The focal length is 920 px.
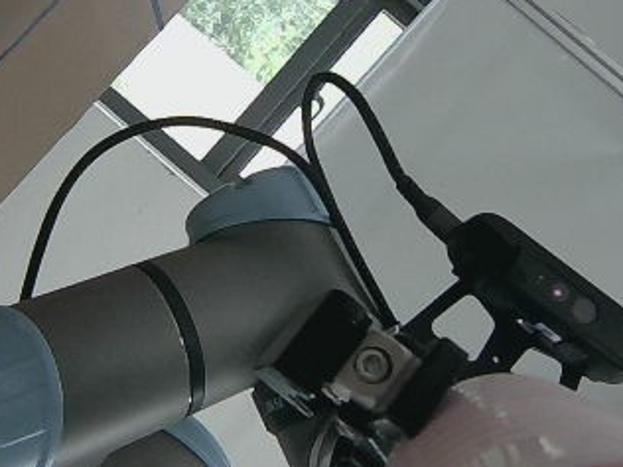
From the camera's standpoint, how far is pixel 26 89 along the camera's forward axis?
1020 mm

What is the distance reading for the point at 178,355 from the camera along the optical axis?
0.44 m

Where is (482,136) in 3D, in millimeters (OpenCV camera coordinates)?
(492, -279, 2627)

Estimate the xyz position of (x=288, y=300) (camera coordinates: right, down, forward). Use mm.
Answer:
(-12, 35, 483)

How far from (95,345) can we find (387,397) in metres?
0.18

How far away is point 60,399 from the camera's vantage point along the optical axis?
40.8 centimetres

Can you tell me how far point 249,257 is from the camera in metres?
0.49

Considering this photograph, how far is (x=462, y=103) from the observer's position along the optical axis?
8.611ft

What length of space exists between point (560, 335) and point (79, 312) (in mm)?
216

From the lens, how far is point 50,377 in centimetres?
40.7

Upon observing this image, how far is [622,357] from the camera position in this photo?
0.37 meters

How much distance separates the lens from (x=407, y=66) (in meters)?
2.61

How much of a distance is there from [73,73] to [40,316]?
75.3 cm

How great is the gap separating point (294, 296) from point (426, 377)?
214 millimetres

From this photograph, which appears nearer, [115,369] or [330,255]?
[115,369]

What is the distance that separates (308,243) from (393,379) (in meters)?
0.22

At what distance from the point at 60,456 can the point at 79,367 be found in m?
0.04

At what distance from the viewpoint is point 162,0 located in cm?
119.8

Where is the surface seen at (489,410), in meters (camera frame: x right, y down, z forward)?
(0.042, 0.042, 0.221)
